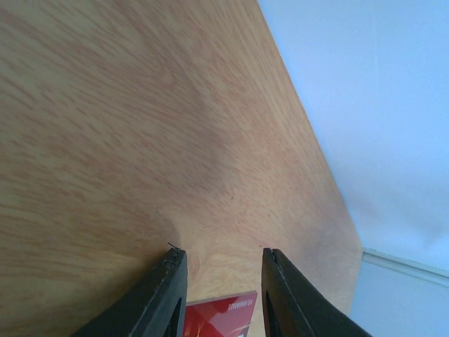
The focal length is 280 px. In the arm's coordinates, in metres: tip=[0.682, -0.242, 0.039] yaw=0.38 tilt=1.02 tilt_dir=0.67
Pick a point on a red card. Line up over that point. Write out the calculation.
Red card: pixel (220, 317)
Going straight down, the gripper lands at: (183, 249)
Gap right in the image ≈ 0.024 m
Gap up in the image ≈ -0.047 m
Image right, in the arm's axes = (cos(yaw), sin(yaw)) = (cos(0.38), sin(0.38)) = (0.929, 0.371)
Image up, in the arm's axes = (-sin(yaw), cos(yaw)) = (-0.371, 0.929)
Move = gap right × image right + gap up × image up = 0.024 × (0.929, 0.371) + (-0.047) × (-0.371, 0.929) = (0.040, -0.035) m
New position = tip + move = (0.682, -0.242) + (0.040, -0.035) = (0.722, -0.277) m
Length of the move = √(0.040² + (-0.035)²) = 0.053 m
Already lined up (within 0.02 m)? 0.053 ≥ 0.02, so no
